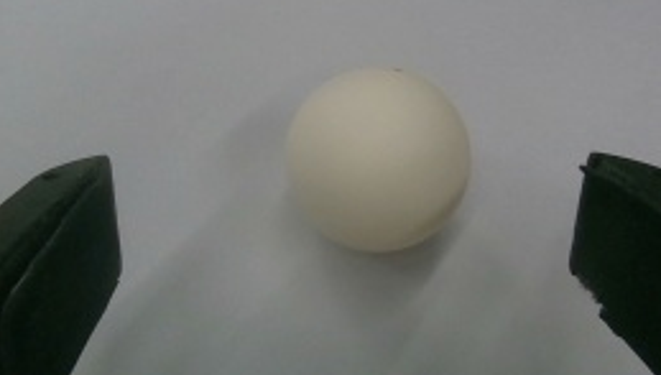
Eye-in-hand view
[request] Can you see whether pixel column 501, row 139 or pixel column 537, row 322 is farther from the camera?
A. pixel column 501, row 139 B. pixel column 537, row 322
[reply] A.
[request] What distance is there between pixel column 598, row 131 and pixel column 537, row 322?
A. 14.8 centimetres B. 32.4 centimetres C. 71.2 centimetres D. 6.7 centimetres
[reply] D.
[request] In this picture, how far from the camera is pixel column 90, row 31?
A. 29.9 centimetres B. 15.2 centimetres C. 41.9 centimetres D. 21.4 centimetres
[reply] B.
